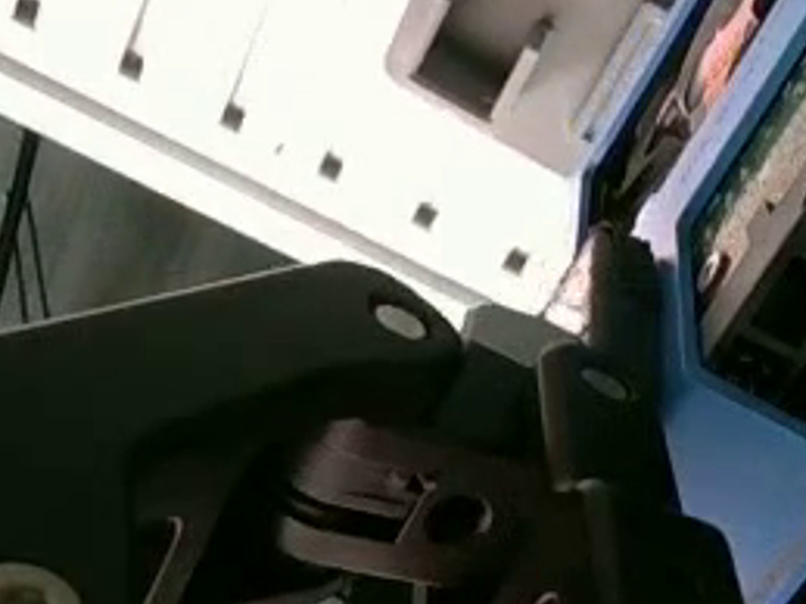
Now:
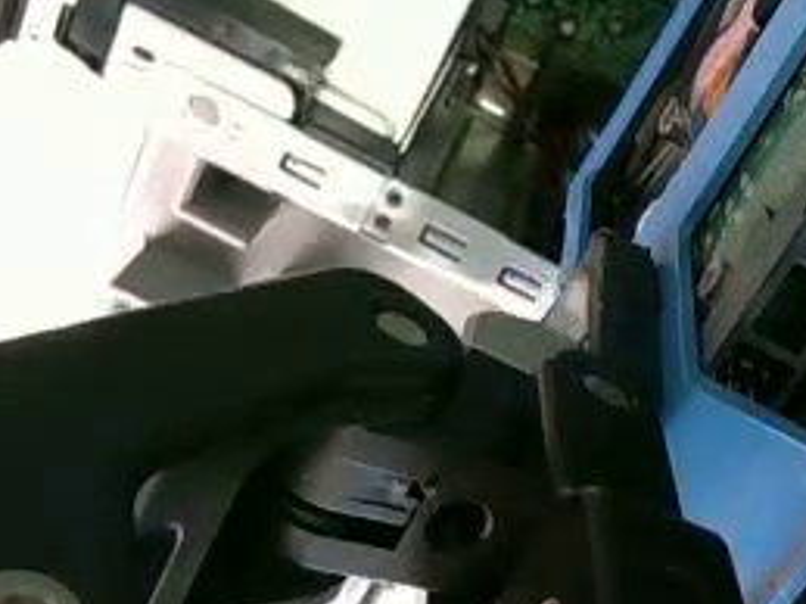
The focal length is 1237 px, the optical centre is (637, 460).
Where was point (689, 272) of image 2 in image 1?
moved
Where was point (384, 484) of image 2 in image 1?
moved
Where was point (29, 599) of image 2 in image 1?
on the gripper
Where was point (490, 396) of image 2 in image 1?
on the gripper
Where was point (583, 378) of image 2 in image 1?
on the gripper
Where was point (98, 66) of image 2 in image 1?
out of view
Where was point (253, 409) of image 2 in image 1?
on the gripper
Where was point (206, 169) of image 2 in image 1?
out of view
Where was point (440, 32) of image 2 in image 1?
out of view
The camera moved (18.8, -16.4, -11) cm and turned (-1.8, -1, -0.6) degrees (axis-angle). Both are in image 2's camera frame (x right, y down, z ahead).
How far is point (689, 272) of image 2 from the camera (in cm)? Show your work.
Same point in image 1: it moved, so can't triangulate
Depth by eye ~ 15.4 cm
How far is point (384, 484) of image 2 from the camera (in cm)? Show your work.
Same point in image 1: it moved, so can't triangulate
Depth by eye ~ 10.5 cm
